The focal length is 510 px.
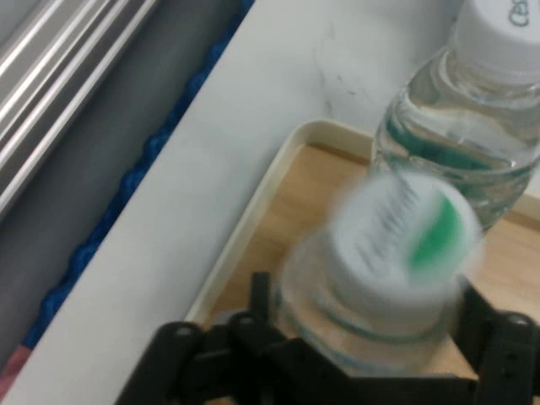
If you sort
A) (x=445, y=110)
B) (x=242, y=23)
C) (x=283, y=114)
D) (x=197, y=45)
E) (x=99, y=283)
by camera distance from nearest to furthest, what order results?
1. (x=445, y=110)
2. (x=99, y=283)
3. (x=283, y=114)
4. (x=242, y=23)
5. (x=197, y=45)

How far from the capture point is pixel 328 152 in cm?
34.0

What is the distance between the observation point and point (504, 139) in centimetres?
16.4

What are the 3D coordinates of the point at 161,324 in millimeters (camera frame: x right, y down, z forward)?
(-63, 70, 294)

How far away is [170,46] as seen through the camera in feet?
1.98

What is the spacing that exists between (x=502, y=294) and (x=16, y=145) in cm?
37.7

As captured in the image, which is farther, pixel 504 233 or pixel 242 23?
pixel 242 23

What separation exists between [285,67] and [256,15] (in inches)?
2.23

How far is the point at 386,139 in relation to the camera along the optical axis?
196mm

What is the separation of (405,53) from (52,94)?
29.5 cm

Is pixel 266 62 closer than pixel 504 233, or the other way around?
pixel 504 233

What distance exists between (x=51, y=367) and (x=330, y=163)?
8.11 inches

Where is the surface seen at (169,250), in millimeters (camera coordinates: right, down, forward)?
(-63, 30, 316)

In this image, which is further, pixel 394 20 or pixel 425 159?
pixel 394 20

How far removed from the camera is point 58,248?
0.53m

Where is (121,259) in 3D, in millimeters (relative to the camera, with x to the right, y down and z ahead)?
(-92, 35, 314)

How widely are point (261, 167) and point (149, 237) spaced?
85mm

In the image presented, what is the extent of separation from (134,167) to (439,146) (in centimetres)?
46.7

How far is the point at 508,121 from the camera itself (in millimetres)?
159

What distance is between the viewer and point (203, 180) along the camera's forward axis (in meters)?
0.34

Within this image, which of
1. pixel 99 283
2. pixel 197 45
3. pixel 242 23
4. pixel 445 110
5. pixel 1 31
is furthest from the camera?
pixel 197 45

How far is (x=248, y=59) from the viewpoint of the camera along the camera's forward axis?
0.38 meters

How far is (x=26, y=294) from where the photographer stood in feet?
1.68
